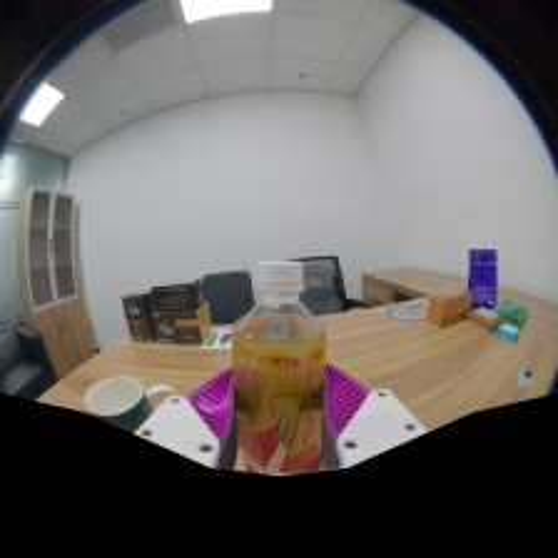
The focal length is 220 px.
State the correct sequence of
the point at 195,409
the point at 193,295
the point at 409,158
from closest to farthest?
the point at 195,409
the point at 193,295
the point at 409,158

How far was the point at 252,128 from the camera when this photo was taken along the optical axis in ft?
5.115

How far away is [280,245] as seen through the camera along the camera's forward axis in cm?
170.9

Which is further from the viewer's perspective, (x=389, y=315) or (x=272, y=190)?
(x=272, y=190)

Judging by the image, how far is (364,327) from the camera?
562 millimetres

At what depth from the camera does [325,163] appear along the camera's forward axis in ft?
5.392

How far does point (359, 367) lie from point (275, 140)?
1.822 meters

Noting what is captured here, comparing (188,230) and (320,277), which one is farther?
(188,230)

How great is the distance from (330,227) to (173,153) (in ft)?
5.085

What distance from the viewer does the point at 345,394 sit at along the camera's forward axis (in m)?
0.096

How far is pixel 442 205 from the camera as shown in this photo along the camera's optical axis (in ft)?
3.192

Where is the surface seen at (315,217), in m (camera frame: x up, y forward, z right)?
(0.483, 1.699, 0.280)

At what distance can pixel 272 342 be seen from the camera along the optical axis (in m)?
0.101

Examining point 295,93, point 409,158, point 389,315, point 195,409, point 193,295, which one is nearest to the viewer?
point 195,409

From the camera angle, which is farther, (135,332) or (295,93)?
(295,93)

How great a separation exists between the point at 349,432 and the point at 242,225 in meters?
1.704

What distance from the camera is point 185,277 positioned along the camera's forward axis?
1692mm

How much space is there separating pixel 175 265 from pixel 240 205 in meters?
0.730

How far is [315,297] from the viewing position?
4.348ft

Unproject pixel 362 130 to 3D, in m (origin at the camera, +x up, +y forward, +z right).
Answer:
(1.414, 1.623, 0.789)

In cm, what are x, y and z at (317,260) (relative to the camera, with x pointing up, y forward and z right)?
(11.2, 137.4, 23.7)

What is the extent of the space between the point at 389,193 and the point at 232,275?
1431mm

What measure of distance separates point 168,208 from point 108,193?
0.825 meters
